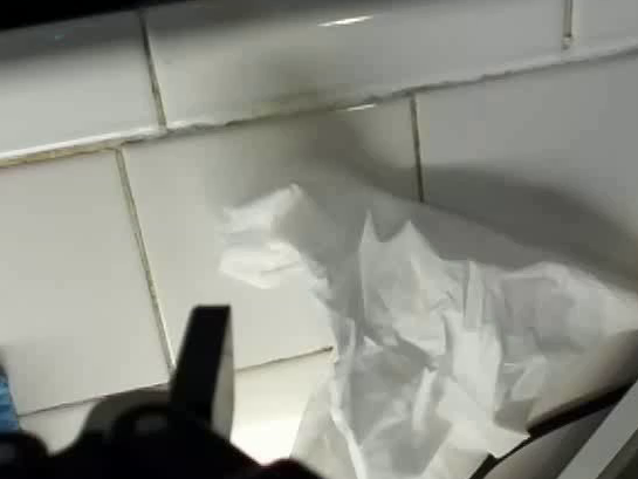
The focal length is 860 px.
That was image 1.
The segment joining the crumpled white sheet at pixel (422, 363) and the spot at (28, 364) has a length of 158 mm.
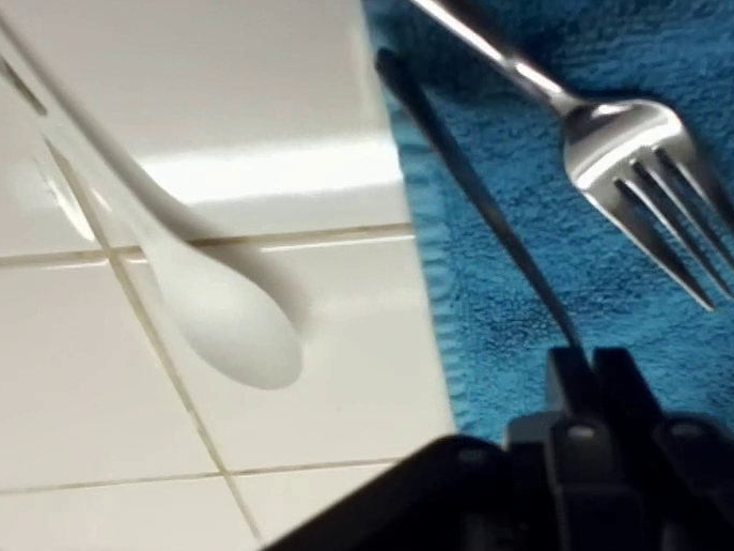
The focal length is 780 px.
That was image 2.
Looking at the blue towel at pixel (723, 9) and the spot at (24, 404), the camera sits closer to the blue towel at pixel (723, 9).
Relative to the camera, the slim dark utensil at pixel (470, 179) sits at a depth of 193 mm.
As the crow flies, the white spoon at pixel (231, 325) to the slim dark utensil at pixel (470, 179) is 93 mm.
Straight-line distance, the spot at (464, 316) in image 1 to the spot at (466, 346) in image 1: 15 mm.
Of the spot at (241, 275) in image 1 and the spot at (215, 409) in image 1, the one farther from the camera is the spot at (241, 275) in image 1.
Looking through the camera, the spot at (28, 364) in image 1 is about 342 mm away.
